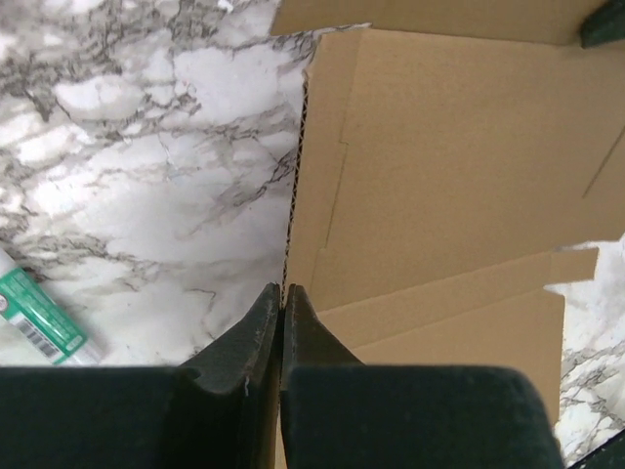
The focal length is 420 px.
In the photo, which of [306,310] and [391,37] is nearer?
[306,310]

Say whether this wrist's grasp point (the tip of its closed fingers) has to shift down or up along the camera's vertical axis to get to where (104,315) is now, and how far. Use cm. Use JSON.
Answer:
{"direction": "down", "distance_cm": 2.2}

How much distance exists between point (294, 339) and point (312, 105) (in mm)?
86

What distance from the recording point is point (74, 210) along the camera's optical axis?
0.21 m

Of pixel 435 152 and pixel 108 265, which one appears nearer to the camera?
pixel 435 152

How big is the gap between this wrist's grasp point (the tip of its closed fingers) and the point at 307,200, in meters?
0.04

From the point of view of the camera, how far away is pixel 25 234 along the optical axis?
0.667ft

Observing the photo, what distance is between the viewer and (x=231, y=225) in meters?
0.24

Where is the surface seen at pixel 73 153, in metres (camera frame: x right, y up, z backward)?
(-0.119, 0.040, -0.208)

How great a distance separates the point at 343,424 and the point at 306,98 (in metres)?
0.13

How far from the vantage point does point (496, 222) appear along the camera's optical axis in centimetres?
23.3

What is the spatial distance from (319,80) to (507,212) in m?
0.14

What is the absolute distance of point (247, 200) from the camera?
9.48 inches

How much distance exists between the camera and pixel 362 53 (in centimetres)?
14.4

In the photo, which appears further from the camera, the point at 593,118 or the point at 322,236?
the point at 593,118

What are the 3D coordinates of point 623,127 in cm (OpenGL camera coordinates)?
(16.4, 5.6, -22.4)

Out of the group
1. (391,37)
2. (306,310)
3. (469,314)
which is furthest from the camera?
(469,314)

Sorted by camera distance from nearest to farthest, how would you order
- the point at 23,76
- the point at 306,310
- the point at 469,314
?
the point at 306,310 → the point at 23,76 → the point at 469,314

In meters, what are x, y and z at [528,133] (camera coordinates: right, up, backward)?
(0.102, 0.048, -0.201)

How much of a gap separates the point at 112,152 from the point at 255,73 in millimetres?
88

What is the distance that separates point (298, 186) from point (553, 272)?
0.741 feet

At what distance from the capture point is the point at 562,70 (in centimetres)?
18.5

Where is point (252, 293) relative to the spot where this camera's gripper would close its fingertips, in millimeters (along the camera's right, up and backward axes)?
(-25, -14, -97)

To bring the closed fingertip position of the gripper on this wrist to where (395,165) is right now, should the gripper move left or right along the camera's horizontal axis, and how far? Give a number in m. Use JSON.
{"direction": "right", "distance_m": 0.044}

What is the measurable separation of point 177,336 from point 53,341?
6.0cm

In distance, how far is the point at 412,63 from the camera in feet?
0.51

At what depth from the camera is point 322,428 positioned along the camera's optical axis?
3.1 centimetres
